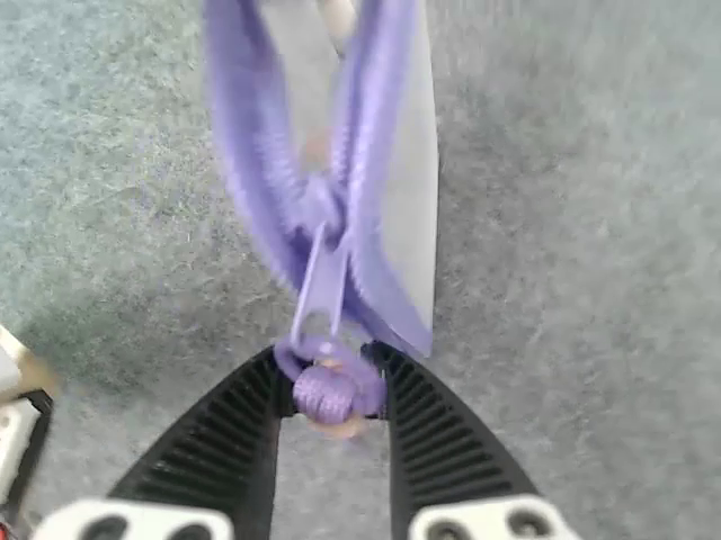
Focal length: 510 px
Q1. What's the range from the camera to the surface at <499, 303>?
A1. about 29.9 centimeters

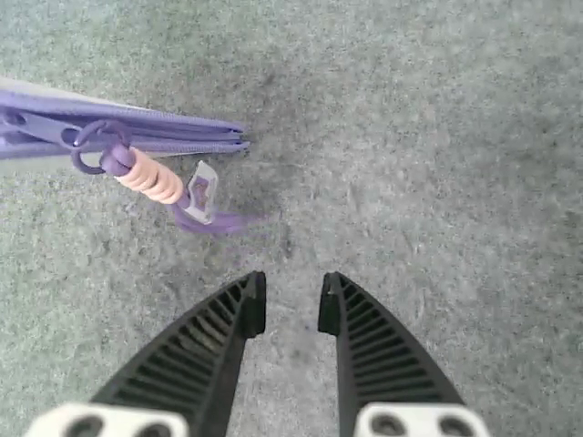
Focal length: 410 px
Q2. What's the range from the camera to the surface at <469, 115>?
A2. about 29.3 centimeters

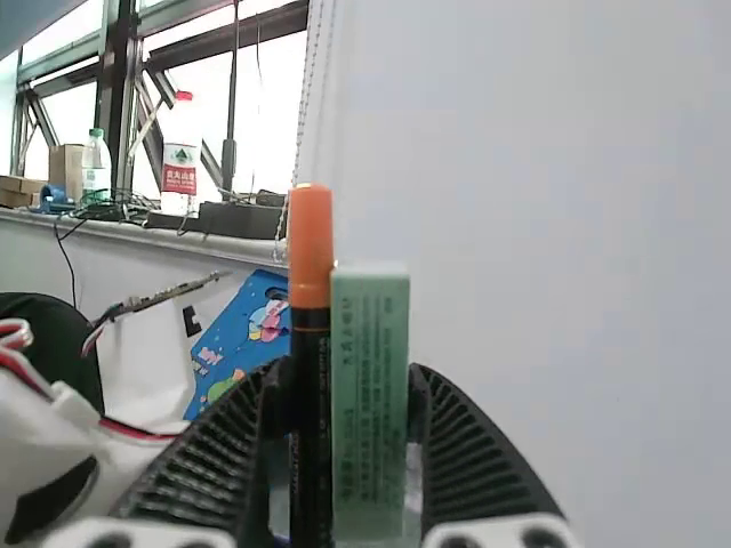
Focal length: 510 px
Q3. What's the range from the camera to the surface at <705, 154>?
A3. about 41.2 centimeters

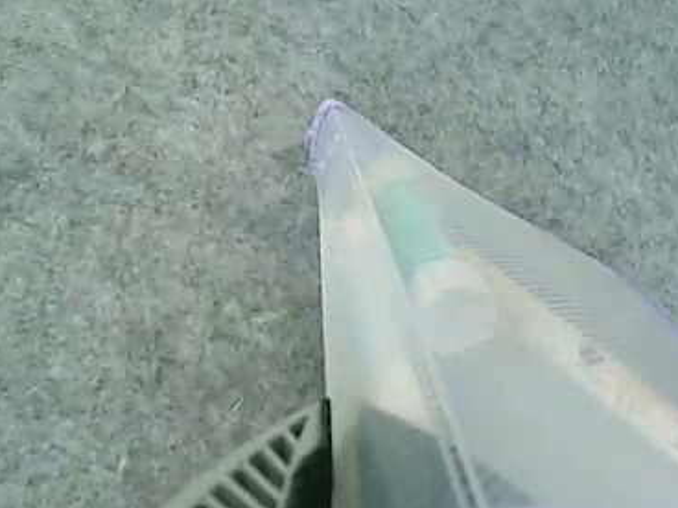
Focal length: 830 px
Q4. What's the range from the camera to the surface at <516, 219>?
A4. about 32.6 centimeters

